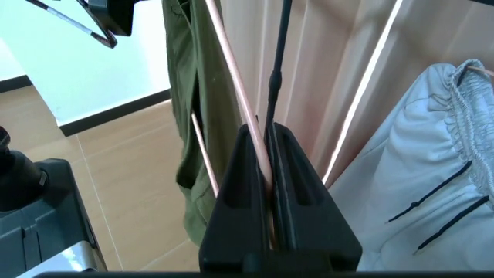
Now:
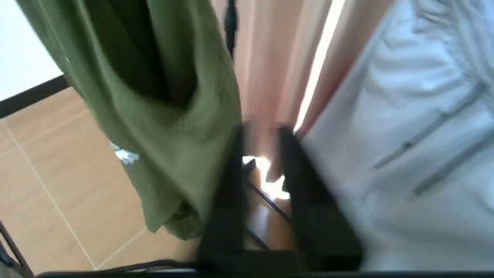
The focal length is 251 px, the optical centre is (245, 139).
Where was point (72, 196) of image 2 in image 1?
[118, 208]
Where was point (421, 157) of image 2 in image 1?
[421, 216]
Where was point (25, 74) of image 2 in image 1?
[101, 99]
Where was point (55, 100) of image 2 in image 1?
[118, 122]
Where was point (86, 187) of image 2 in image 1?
[131, 202]
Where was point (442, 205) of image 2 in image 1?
[437, 260]
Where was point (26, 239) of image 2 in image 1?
hidden
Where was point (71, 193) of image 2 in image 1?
[118, 205]
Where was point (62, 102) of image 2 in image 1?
[124, 125]
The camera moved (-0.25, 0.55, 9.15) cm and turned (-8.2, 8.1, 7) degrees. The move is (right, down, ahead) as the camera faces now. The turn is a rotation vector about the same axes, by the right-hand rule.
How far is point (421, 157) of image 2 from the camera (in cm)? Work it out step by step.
Same point in image 1: (421, 216)
Lens distortion: small
With the camera's turn undone = (421, 216) rotated by (8.2, -8.1, -7) degrees = (374, 156)
Disparity in x = 374 − 421 = -47 px
Pixels from centre = 374 − 245 = 129 px
Depth = (focal length × move right − pixels from centre × move ahead) / disparity = (251 × (-0.25) − 129 × 9.15) / (-47) = (-62.75 − 1180.35) / (-47) = -1243.1 / (-47) = 26.4 cm
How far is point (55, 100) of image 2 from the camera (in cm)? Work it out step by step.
Same point in image 1: (118, 122)
Lens distortion: small
With the camera's turn undone = (118, 122) rotated by (8.2, -8.1, -7) degrees = (63, 102)
Disparity in x = 63 − 55 = 8 px, too small to triangulate
Estimated depth ≈ 148.5 cm
